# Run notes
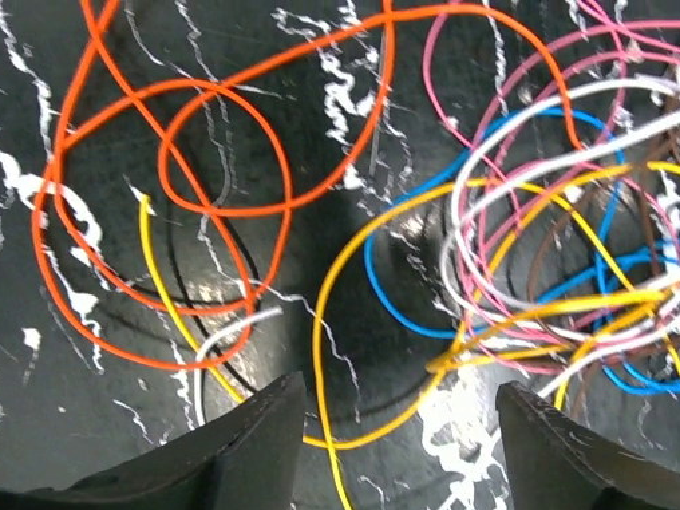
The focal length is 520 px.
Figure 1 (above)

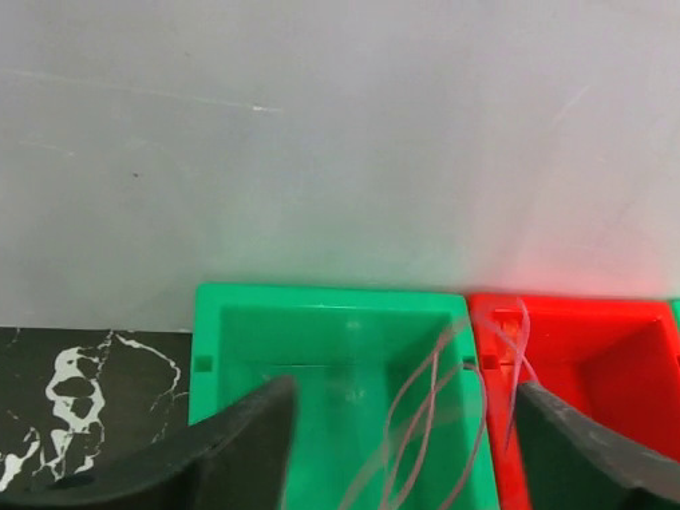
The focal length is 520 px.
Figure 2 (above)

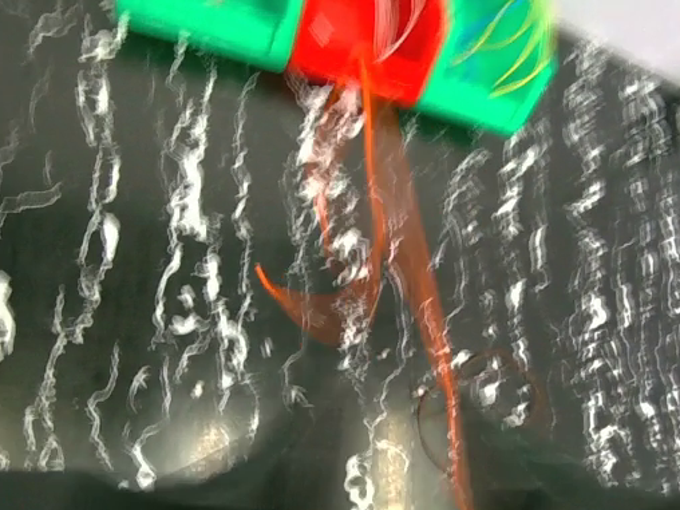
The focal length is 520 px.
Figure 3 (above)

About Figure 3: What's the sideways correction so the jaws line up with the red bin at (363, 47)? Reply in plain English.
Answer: 4.4 centimeters to the left.
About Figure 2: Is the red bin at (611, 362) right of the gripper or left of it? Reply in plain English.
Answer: The red bin at (611, 362)? right.
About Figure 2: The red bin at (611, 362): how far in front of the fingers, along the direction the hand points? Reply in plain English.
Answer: That'd be 10.4 centimeters.
